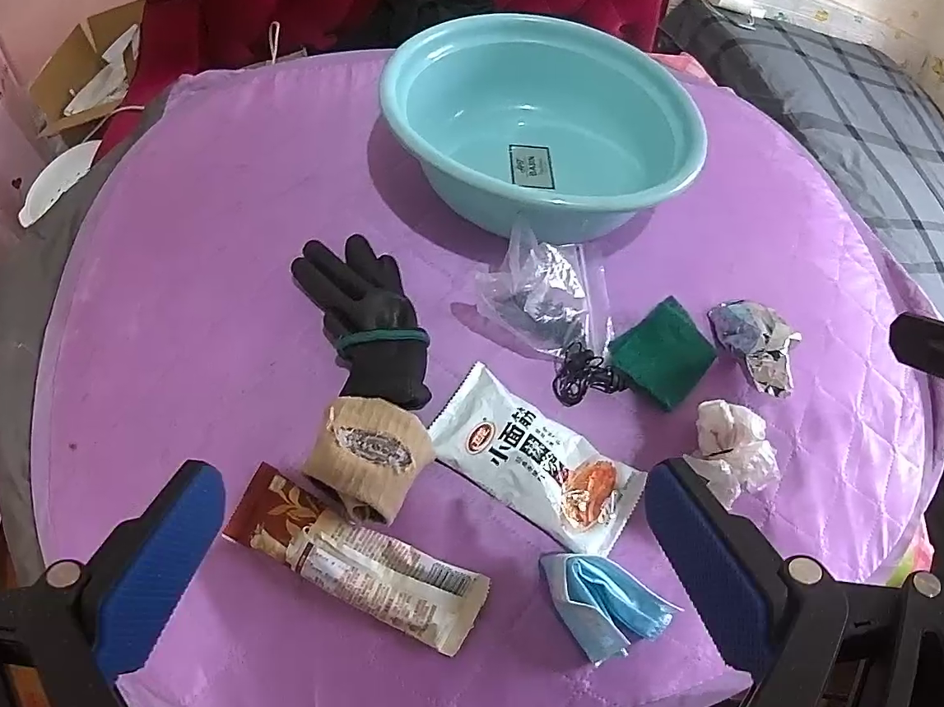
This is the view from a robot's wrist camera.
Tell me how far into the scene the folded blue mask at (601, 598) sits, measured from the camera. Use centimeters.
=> 25.1 cm
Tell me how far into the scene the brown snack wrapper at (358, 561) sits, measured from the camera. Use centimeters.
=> 27.3 cm
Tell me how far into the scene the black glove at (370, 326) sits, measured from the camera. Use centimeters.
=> 32.6 cm
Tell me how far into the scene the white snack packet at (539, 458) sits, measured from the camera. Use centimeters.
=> 30.0 cm
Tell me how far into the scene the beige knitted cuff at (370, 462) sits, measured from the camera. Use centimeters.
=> 27.9 cm
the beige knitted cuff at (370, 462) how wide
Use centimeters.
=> 6.2 cm
